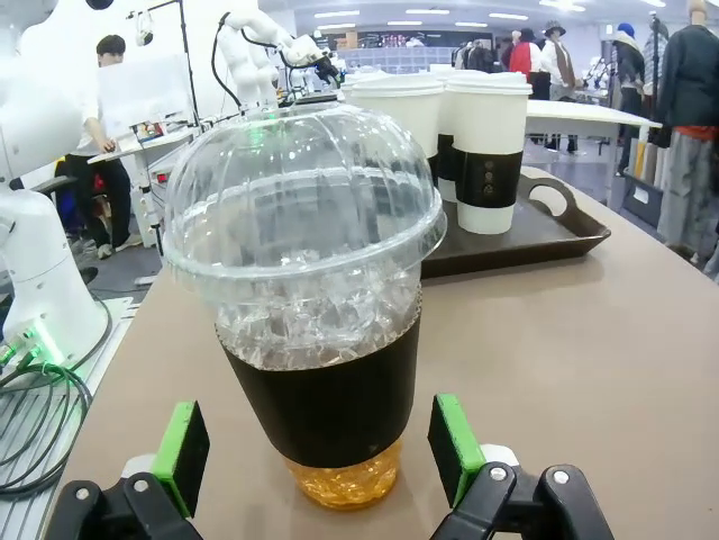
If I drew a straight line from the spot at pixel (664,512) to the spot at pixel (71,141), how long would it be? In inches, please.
28.7
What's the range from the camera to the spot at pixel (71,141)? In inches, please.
17.9
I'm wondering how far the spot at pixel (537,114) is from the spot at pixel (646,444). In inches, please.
65.3
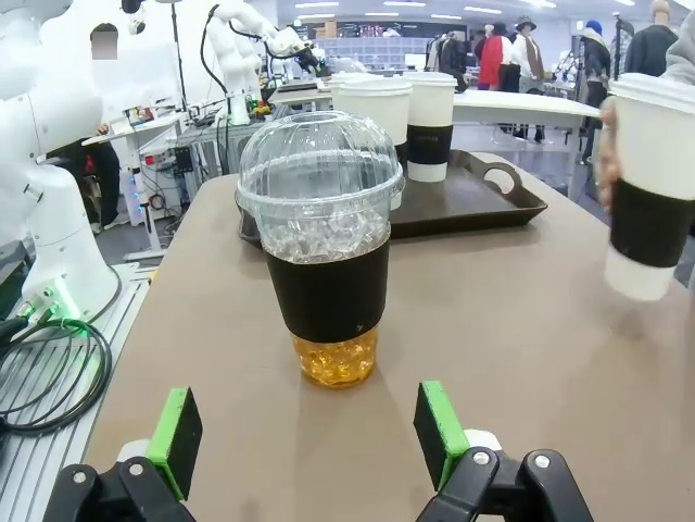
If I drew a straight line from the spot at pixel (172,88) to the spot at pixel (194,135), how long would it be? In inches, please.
15.2
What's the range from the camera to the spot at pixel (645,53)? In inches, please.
66.3
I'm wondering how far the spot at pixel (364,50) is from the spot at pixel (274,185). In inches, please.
261.9
